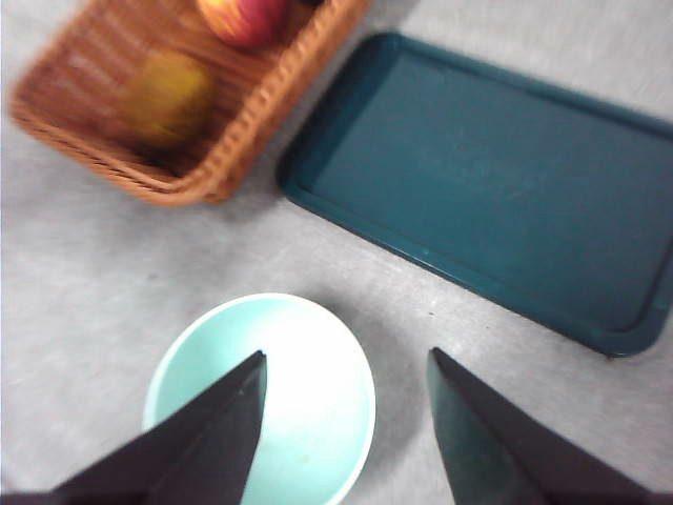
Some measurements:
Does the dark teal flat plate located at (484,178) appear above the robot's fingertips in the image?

Yes.

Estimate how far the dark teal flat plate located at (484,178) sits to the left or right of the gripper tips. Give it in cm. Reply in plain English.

Maybe 9.5 cm to the right.

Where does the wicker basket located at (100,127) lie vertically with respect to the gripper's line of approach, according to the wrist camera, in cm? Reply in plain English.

2.6 cm up relative to the gripper axis.

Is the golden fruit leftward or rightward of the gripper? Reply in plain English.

That's left.

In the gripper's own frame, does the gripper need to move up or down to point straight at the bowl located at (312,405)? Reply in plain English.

Move the gripper down.

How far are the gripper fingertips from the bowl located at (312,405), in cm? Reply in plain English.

That's about 18.0 cm.

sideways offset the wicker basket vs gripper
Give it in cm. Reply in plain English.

It's 19.8 cm to the left.

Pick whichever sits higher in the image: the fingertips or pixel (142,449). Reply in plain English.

The fingertips are higher in the image.

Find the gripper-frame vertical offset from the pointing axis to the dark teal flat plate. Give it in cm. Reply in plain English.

Looks like 0.1 cm up.

